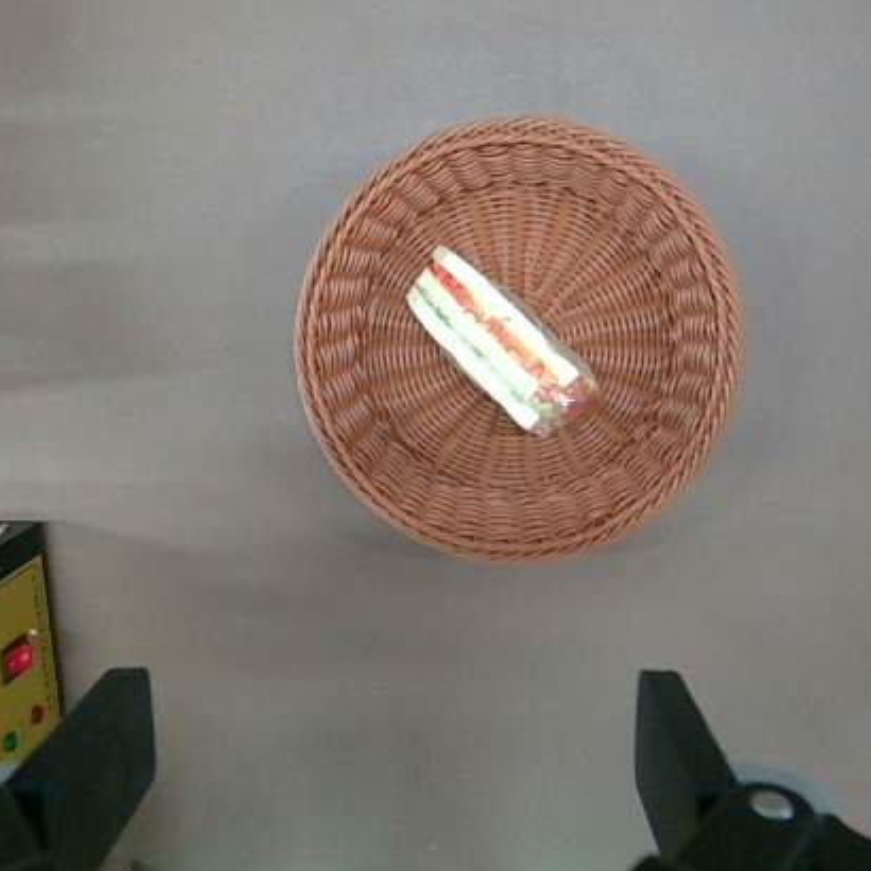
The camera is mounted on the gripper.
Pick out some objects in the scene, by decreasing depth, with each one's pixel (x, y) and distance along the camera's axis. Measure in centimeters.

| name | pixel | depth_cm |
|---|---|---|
| round wicker basket | [610, 251] | 56.7 |
| plastic wrapped bread | [542, 385] | 47.5 |

